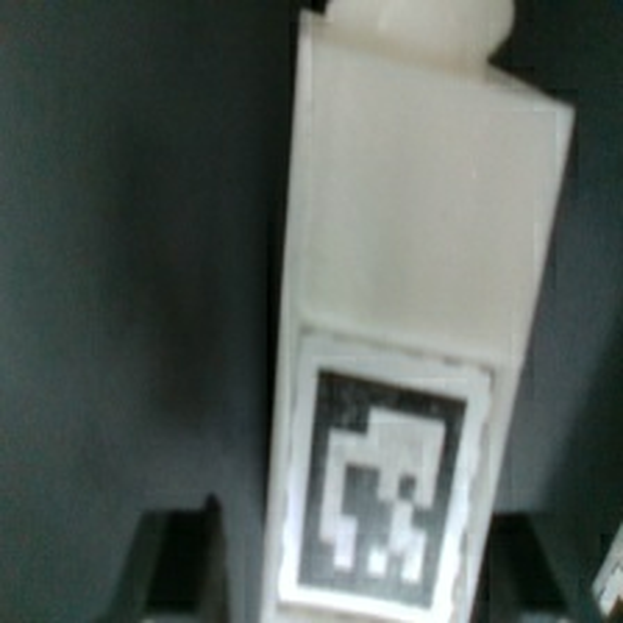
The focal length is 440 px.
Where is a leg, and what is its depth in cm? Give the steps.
Location: (404, 307)
Endpoints: (283, 304), (530, 321)
Apparent span = √((530 − 283)² + (321 − 304)²) = 248 px
Real span ≈ 3.0 cm
Depth = focal length × real span ÷ apparent span = 440 × 3.0 ÷ 248 = 5.3 cm
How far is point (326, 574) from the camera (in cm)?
6.3
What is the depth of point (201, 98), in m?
0.076
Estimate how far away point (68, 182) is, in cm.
7.9
